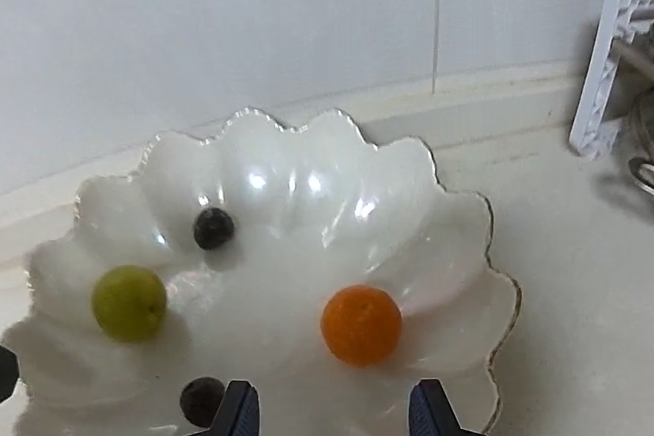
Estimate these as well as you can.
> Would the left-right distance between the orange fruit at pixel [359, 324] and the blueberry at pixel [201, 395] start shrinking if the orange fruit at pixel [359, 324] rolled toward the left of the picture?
yes
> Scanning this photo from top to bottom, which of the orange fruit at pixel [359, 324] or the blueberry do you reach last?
the blueberry
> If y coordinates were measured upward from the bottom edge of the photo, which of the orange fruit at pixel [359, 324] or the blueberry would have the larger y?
the orange fruit
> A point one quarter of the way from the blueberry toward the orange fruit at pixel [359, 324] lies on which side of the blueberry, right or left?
right
